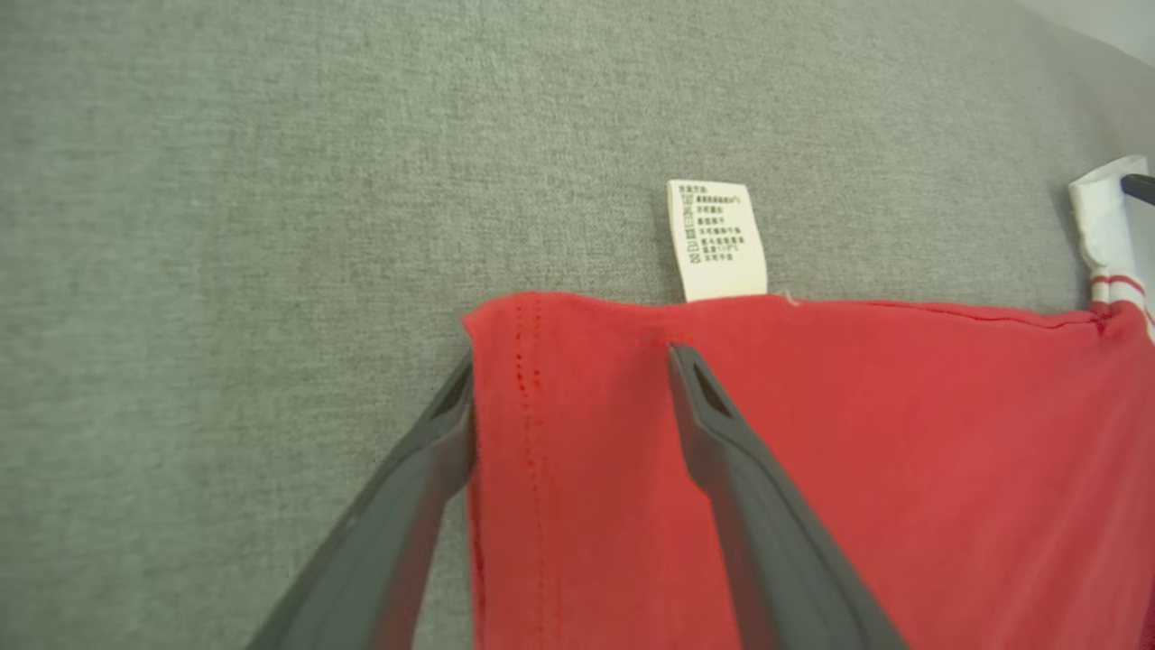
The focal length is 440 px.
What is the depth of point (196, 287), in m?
0.09
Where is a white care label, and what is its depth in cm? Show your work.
Position in the image: (718, 239)
Edges: (711, 181), (723, 296)
Apparent size = √((723 − 711)² + (296 − 181)²) = 116 px
Real size ≈ 3.1 cm
Depth = focal length × real size / apparent size = 440 × 3.1 / 116 = 11.8 cm
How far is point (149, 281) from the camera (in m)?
0.08
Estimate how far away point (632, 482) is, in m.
0.10
